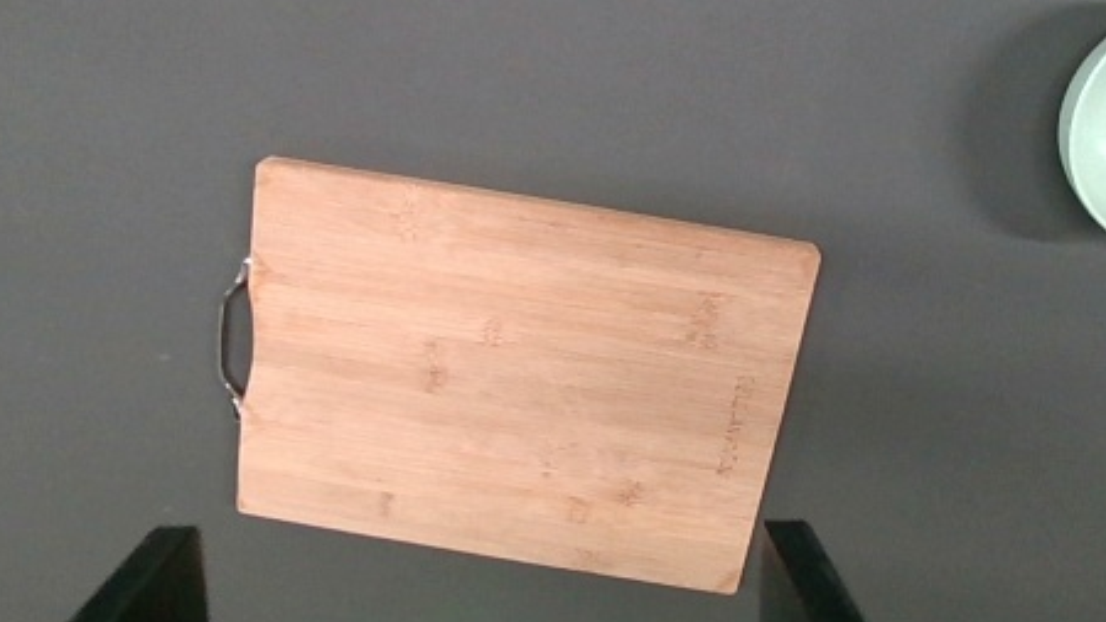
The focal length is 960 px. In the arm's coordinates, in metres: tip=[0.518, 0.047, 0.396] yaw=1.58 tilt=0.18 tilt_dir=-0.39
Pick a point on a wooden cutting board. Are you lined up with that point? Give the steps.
Wooden cutting board: pixel (497, 374)
Where the gripper would land: (576, 154)
Offset right in the image ~ -0.049 m
Offset up in the image ~ -0.134 m
Image right, in the arm's axes = (cos(yaw), sin(yaw)) = (cos(1.58), sin(1.58)) = (-0.009, 1.000)
Image up, in the arm's axes = (-sin(yaw), cos(yaw)) = (-1.000, -0.009)
Move = offset right * image right + offset up * image up = -0.049 * (-0.009, 1.000) + (-0.134) * (-1.000, -0.009) = (0.134, -0.048) m
Goal = tip + move = (0.518, 0.047) + (0.134, -0.048) = (0.652, -0.001) m
Distance to move = sqrt(0.134**2 + (-0.048)**2) = 0.142 m
Lined up (within 0.02 m)? 0.142 >= 0.02, so no
